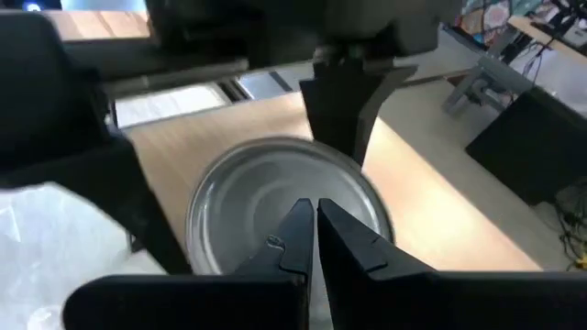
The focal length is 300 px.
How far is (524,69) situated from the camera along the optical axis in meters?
2.266

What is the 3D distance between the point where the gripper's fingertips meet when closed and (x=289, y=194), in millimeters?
20

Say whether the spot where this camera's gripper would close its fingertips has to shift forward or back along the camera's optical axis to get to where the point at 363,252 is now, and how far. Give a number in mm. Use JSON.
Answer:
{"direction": "back", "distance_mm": 42}

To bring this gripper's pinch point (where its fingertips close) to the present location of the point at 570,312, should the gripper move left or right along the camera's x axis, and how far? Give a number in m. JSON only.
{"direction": "right", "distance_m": 0.023}

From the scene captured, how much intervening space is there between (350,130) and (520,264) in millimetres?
161

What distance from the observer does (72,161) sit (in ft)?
0.236

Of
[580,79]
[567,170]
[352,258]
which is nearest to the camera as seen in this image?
[352,258]

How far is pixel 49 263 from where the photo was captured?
245mm

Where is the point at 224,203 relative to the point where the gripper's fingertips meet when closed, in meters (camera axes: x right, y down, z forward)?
(-0.036, -0.003, 0.006)

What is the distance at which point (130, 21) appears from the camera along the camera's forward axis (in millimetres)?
512

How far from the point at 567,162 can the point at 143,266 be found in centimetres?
240.8

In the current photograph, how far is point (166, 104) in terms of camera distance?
1.351ft

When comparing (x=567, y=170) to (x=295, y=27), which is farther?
(x=567, y=170)

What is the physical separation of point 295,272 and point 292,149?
0.261 feet

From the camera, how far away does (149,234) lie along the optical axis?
0.327 ft

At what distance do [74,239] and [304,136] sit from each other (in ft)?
0.738

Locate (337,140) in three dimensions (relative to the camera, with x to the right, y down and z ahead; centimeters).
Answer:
(2.4, -1.2, 15.5)

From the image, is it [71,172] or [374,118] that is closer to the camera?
[71,172]

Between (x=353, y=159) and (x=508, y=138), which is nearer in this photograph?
(x=353, y=159)

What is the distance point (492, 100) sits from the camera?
241.7cm

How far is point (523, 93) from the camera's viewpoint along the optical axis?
1.915 metres

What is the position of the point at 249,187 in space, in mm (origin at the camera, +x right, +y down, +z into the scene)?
(-17, 10, 122)

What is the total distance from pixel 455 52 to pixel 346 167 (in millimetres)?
4426

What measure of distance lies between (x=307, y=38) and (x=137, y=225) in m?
0.087

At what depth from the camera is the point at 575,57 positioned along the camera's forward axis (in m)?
1.872

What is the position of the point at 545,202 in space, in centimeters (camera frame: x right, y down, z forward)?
(182.7, 27.5, 211.7)

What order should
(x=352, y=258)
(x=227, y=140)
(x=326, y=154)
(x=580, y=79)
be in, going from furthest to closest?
1. (x=580, y=79)
2. (x=227, y=140)
3. (x=326, y=154)
4. (x=352, y=258)
